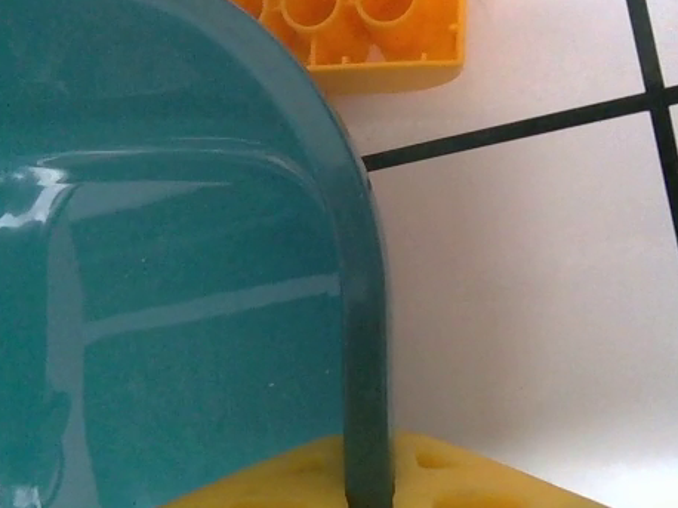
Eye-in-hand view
Along the optical axis, the dark teal tray at pixel column 105, row 259 lies beyond the spot at pixel column 601, row 92 by twenty-one millimetres.
In the depth comparison of the yellow brick at pixel column 326, row 0 and the spot at pixel column 39, row 246, the closer one is the yellow brick at pixel column 326, row 0.
The distance from the camera to the spot at pixel column 117, row 270 is one hundred forty-six millimetres.
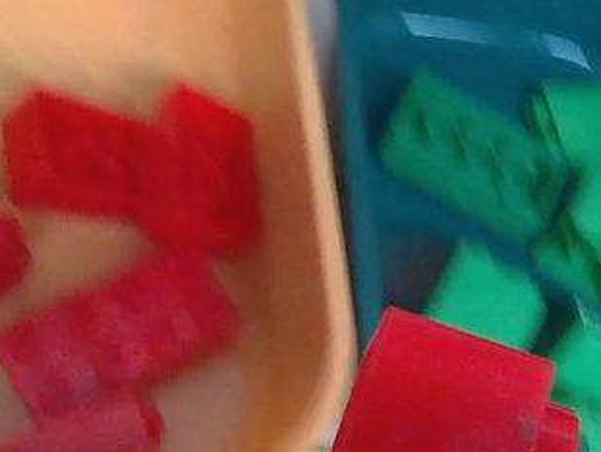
Along the optical axis, the teal tray at pixel column 551, row 10 lies beyond the green bricks at pixel column 551, row 223 by forty-five millimetres.
In the depth comparison of the spot at pixel column 346, row 221 and the spot at pixel column 553, row 114, the closer one is the spot at pixel column 346, row 221.
The distance from the camera to the spot at pixel column 134, row 228 is two hundred fifty-six millimetres.
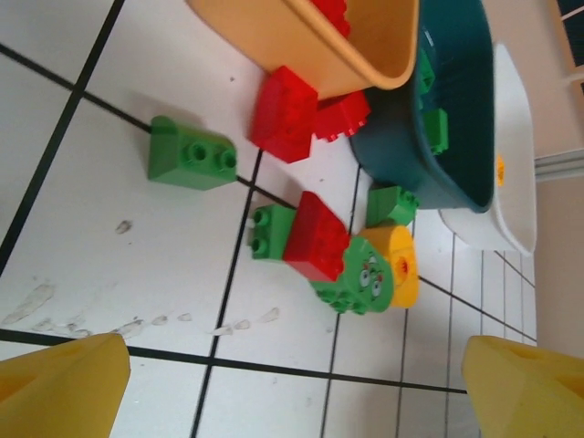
In the depth comparison of the lone green brick at pixel column 189, row 156 and the orange tray at pixel column 301, row 46, the closer one is the lone green brick.
The distance from the camera to the spot at pixel column 536, row 42 is five hundred thirty-four millimetres.
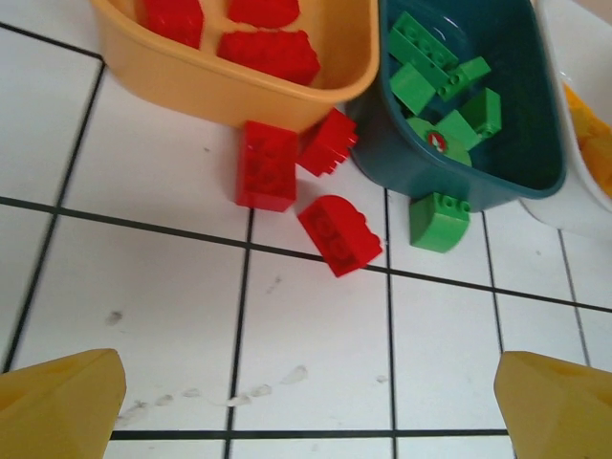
In the depth comparison of the green brick at pixel column 437, row 221 and the spot at pixel column 334, row 443, the closer one is the spot at pixel column 334, row 443.
The distance from the camera to the spot at pixel column 46, row 289 is one hundred seventy-five millimetres.
